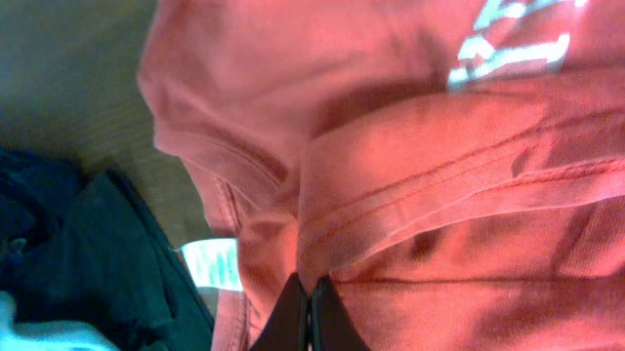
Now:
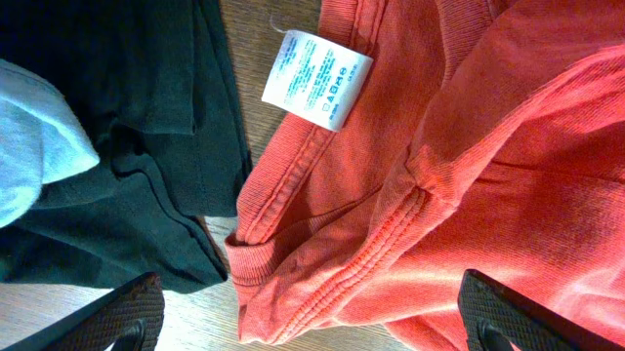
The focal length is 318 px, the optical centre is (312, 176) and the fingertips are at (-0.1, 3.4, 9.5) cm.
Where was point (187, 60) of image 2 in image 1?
[157, 275]
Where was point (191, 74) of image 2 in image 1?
[161, 283]
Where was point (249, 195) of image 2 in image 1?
out of view
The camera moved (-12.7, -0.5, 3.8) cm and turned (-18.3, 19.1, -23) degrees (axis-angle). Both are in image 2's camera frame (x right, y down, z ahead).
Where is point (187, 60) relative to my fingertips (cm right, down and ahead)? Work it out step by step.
Same point in image 1: (157, 275)
Lens distortion: small
Corrected for the turn = (157, 275) rotated by (18.3, -19.1, 23) degrees = (-14, 74)
Shift in x = -14 - 187 = -201 px
Pixels from centre = -14 - 312 = -326 px
Depth = (focal length · move right - pixels from centre · move ahead) / shift = (318 · (-12.7) - (-326) · 3.8) / (-201) = (-4038.6 - (-1238.8)) / (-201) = -2799.8 / (-201) = 13.9 cm
Right of the camera = (x - centre x) · depth / focal length = (187 - 312) · 13.9 / 318 = -5.5 cm
Down from the camera = (y - centre y) · depth / focal length = (60 - 176) · 13.9 / 318 = -5.1 cm
Offset = (right, down, depth) - fingertips = (-5.5, -5.1, 13.9) - (-0.1, 3.4, 9.5) = (-5.4, -8.5, 4.4) cm
Is that point where the fingertips would close? no
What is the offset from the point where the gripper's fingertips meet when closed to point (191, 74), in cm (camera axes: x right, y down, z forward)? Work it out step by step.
Same point in image 1: (161, 283)
Lens distortion: small
Corrected for the turn = (161, 283) rotated by (18.3, -19.1, 23) degrees = (-10, 86)
Shift in x = -10 - 191 = -201 px
Pixels from centre = -10 - 312 = -322 px
Depth = (focal length · move right - pixels from centre · move ahead) / shift = (318 · (-12.7) - (-322) · 3.8) / (-201) = (-4038.6 - (-1223.6)) / (-201) = -2815 / (-201) = 14.0 cm
Right of the camera = (x - centre x) · depth / focal length = (191 - 312) · 14.0 / 318 = -5.3 cm
Down from the camera = (y - centre y) · depth / focal length = (74 - 176) · 14.0 / 318 = -4.5 cm
Offset = (right, down, depth) - fingertips = (-5.3, -4.5, 14.0) - (-0.1, 3.4, 9.5) = (-5.2, -7.9, 4.5) cm
Is that point where the fingertips would close? no
